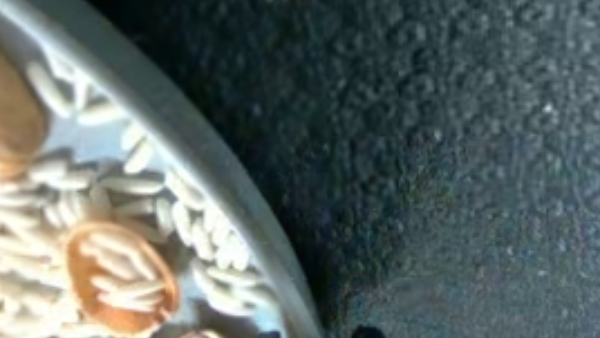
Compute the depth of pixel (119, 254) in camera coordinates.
0.088 metres
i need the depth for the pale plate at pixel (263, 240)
0.088 metres
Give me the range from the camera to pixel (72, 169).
0.083 metres
